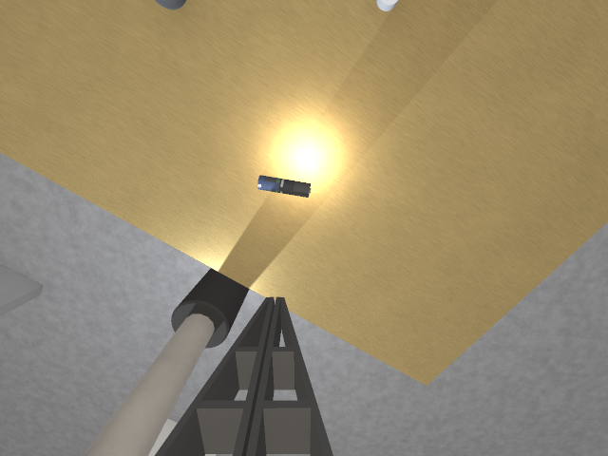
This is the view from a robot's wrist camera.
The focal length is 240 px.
Query: Can you tell how far the battery at pixel (284, 186) is from the camera? No need to be exact.
Result: 296 mm.
Query: Tell me the distance between the camera and the surface at (454, 434). No need to be exact.
Result: 1739 mm.
Query: What is the direct line distance between the surface at (385, 109) and the battery at pixel (284, 186)? No need to be exact.
Result: 149 mm.
Query: How far is the surface at (348, 14) from where the picture was taken? No need to be exact.
Result: 254 mm.
